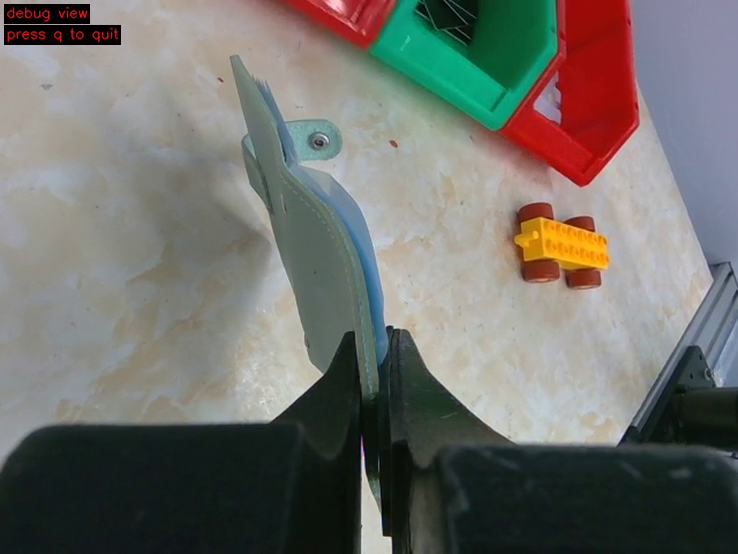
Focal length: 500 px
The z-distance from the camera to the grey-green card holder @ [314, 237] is 14.6 cm.
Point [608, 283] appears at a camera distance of 48.9 cm.
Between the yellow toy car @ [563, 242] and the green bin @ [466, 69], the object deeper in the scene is the yellow toy car.
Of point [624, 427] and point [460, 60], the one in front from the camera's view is point [460, 60].
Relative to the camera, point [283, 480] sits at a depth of 3.5 cm.
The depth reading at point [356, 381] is 10.2 cm.
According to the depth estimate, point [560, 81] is 48.7 cm from the camera.
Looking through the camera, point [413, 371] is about 10.5 cm away.
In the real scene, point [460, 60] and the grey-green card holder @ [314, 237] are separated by 23.1 cm, point to point.
